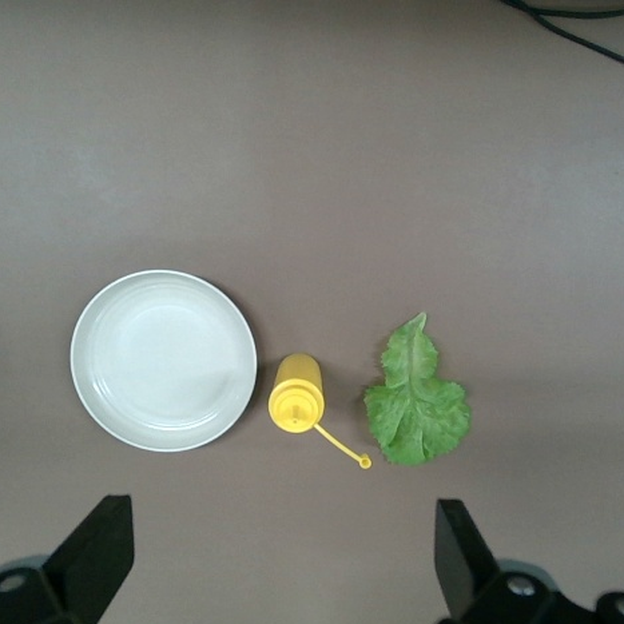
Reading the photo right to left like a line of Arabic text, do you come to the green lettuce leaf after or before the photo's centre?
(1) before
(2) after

1

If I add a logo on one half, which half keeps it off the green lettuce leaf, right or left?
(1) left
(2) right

1

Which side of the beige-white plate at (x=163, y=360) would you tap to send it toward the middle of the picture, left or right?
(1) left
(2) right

1

